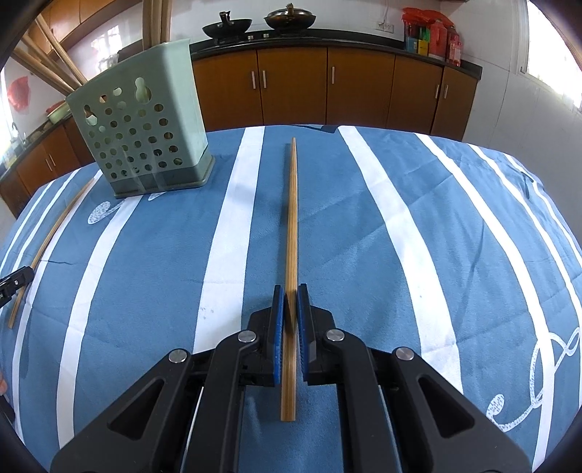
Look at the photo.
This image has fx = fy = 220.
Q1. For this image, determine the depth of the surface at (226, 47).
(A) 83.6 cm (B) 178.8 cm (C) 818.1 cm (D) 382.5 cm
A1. A

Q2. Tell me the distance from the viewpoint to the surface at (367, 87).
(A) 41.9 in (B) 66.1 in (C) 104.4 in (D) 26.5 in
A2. A

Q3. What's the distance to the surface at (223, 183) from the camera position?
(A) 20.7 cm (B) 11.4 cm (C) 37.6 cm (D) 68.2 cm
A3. A

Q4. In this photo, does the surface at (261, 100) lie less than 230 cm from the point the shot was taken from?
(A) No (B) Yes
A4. B

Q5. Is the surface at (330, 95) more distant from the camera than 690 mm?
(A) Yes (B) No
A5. A

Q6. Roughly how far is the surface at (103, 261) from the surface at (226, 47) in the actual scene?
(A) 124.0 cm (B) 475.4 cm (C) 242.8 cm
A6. A

